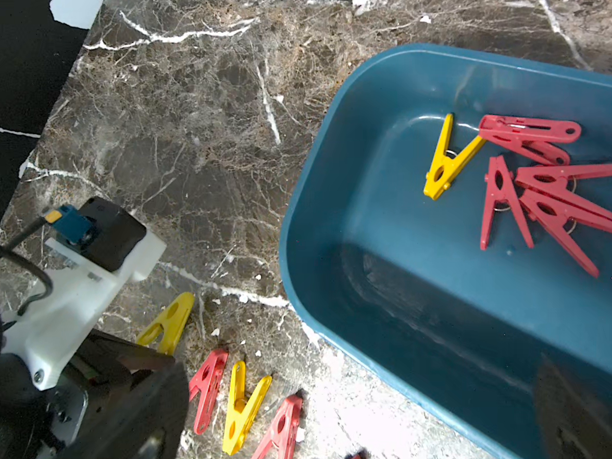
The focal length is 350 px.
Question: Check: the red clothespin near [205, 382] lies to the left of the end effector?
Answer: Yes

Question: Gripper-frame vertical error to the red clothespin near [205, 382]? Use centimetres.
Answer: Down by 16.2 cm

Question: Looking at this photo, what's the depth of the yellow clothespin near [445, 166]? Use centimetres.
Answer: 23.6 cm

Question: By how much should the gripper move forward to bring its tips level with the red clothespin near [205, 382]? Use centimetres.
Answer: 11.3 cm

